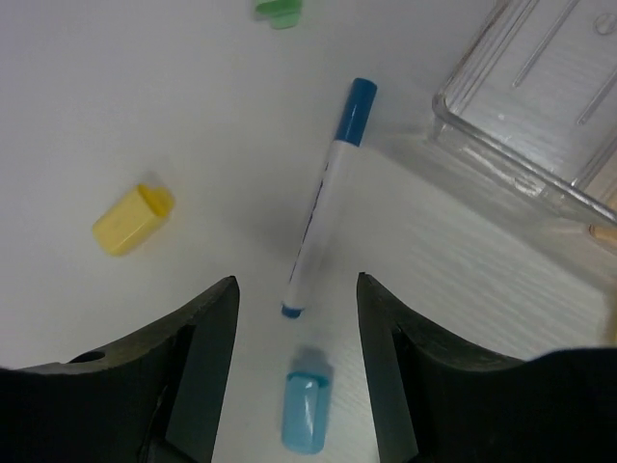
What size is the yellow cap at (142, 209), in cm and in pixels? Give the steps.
Physical size ≈ 4.7 cm
Opposite edges: (101, 247), (166, 189)
Apparent size = sqrt((166 - 101)^2 + (247 - 189)^2) = 87 px
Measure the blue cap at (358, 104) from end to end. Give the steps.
Physical size ≈ 3.0 cm
Opposite edges: (347, 141), (366, 79)
Apparent size = sqrt((366 - 347)^2 + (141 - 79)^2) = 65 px
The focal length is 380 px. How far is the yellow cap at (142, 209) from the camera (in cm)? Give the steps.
Depth = focal length * physical size / apparent size = 380 * 4.7 / 87 = 20.5 cm
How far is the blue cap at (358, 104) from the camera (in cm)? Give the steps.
Depth = focal length * physical size / apparent size = 380 * 3.0 / 65 = 17.5 cm
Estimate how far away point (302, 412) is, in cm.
19.4
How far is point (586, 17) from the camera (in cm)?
16.4
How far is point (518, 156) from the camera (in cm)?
17.5
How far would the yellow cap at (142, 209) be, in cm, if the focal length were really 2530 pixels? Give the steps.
Depth = focal length * physical size / apparent size = 2530 * 4.7 / 87 = 136.7 cm
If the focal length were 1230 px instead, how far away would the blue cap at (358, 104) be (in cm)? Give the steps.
Depth = focal length * physical size / apparent size = 1230 * 3.0 / 65 = 56.8 cm
